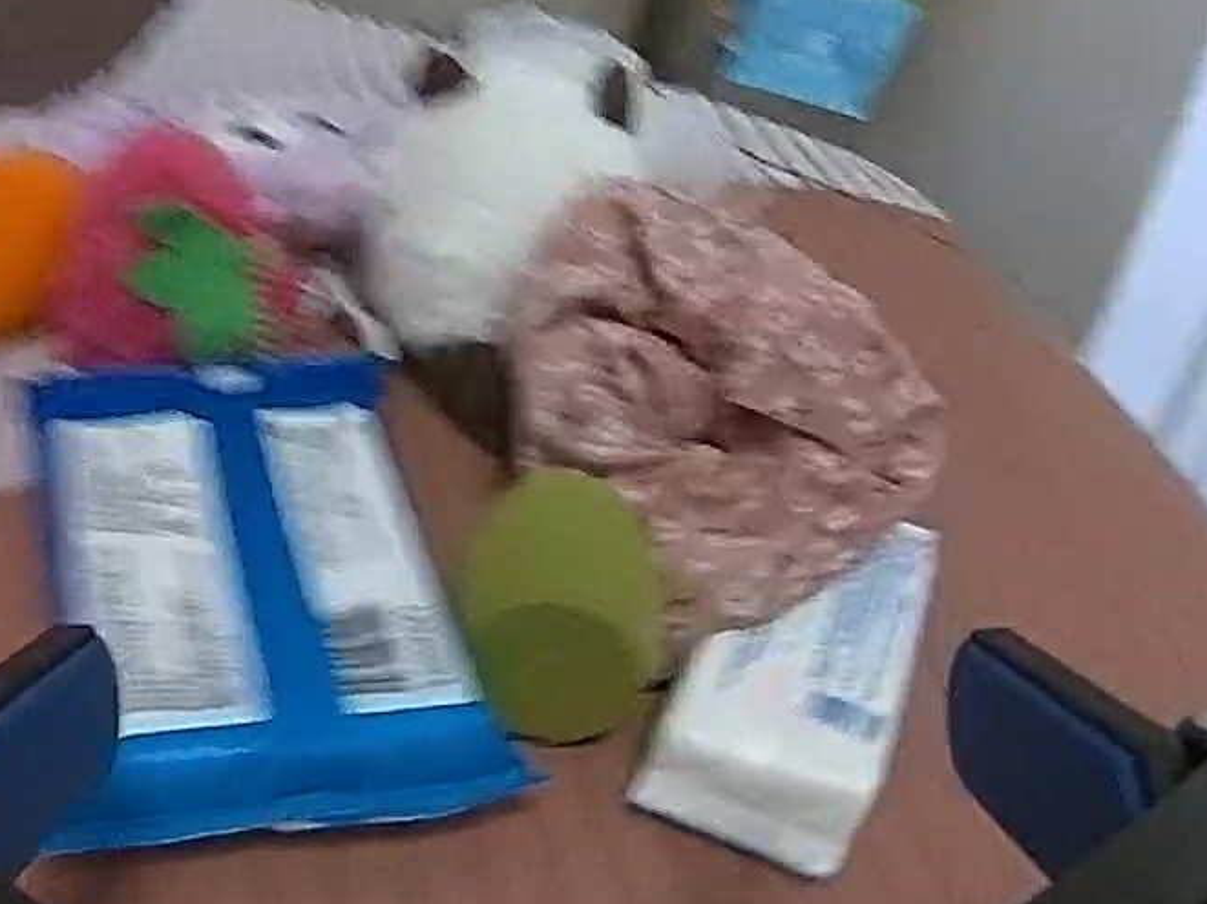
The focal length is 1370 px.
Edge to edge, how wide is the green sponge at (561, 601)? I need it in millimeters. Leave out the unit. 38
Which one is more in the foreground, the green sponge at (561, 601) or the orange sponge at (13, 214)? green sponge
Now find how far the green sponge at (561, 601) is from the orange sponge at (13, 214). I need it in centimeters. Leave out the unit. 16.5
